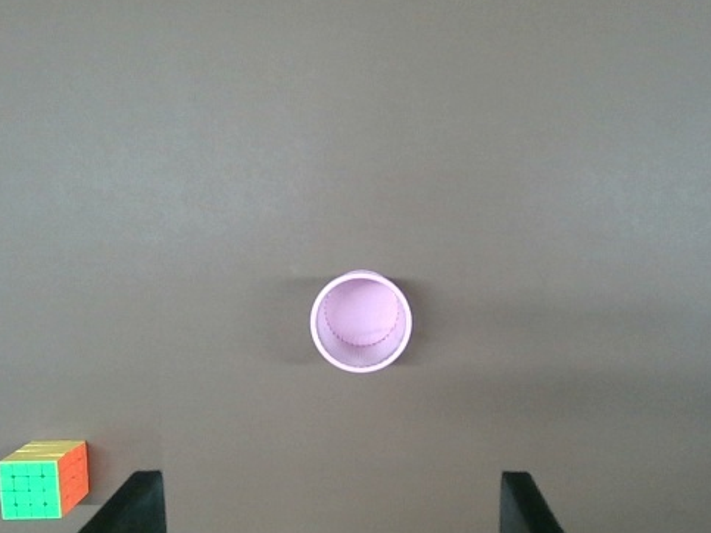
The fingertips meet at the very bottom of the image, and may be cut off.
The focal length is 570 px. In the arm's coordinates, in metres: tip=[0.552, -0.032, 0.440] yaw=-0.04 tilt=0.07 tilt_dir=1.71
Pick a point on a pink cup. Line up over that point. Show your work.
Pink cup: pixel (359, 320)
Spot straight below the gripper: (365, 343)
Offset right in the image ≈ -0.005 m
Offset up in the image ≈ 0.025 m
Image right, in the arm's axes = (cos(yaw), sin(yaw)) = (cos(-0.04), sin(-0.04)) = (0.999, -0.040)
Image up, in the arm's axes = (-sin(yaw), cos(yaw)) = (0.040, 0.999)
Move = offset right × image right + offset up × image up = -0.005 × (0.999, -0.040) + 0.025 × (0.040, 0.999) = (-0.004, 0.025) m
Target = tip + move = (0.552, -0.032) + (-0.004, 0.025) = (0.548, -0.007) m
Length of the move = √((-0.004)² + 0.025²) = 0.025 m
Lined up already (within 0.02 m)? 0.025 ≥ 0.02, so no
